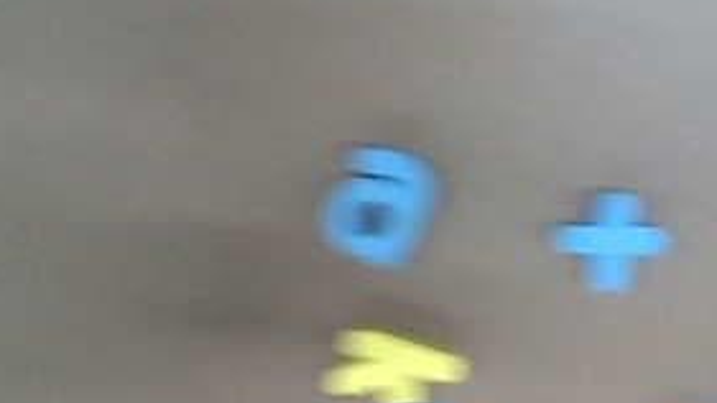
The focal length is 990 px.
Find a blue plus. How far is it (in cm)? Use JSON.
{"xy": [613, 238], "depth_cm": 28.9}
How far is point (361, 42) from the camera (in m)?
0.282
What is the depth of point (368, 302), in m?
0.298
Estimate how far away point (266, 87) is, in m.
0.285
